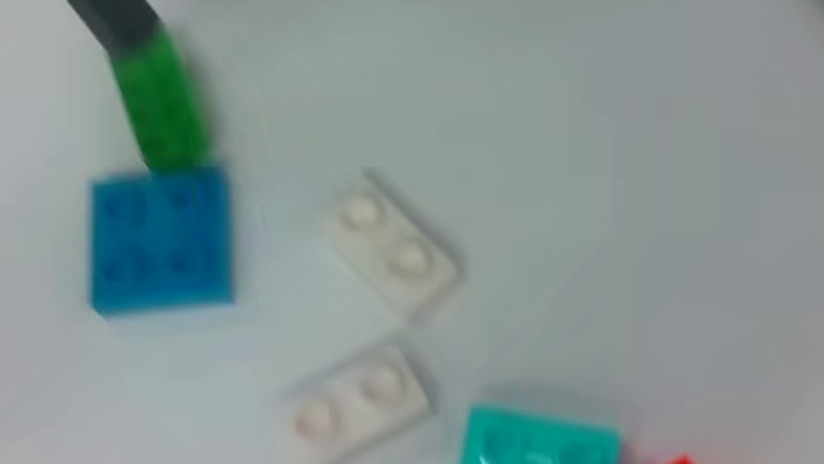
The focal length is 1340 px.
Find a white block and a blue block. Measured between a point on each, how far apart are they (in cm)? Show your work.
White block: at (389, 251), depth ≈ 29.5 cm
Blue block: at (158, 225), depth ≈ 30.2 cm
Gap across the image ≈ 5.2 cm
Depth gap = 30.2 - 29.5 = 0.7 cm
Total distance = sqrt(gap across the image^2 + depth gap^2) = sqrt(5.2^2 + 0.7^2) = 5.2 cm
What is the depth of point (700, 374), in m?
0.283
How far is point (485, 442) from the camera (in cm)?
27.5
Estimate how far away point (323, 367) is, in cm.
29.5
